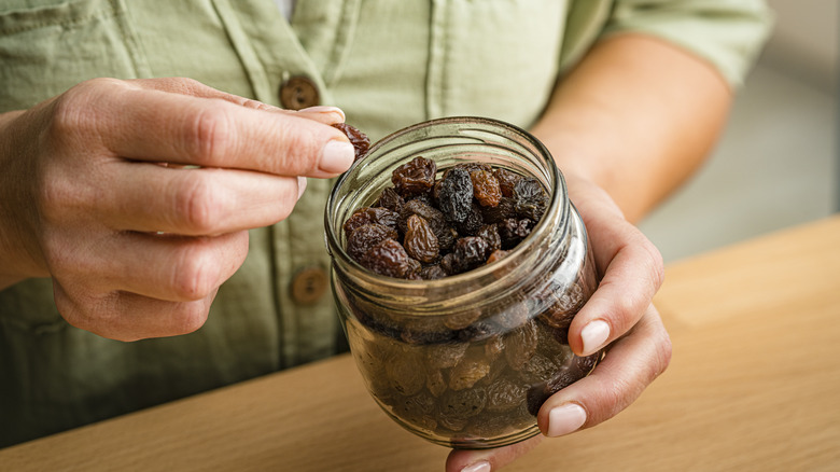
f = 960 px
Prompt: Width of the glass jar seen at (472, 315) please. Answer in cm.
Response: 7.7

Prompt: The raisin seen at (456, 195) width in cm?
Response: 1.1

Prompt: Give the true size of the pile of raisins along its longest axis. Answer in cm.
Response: 6.5

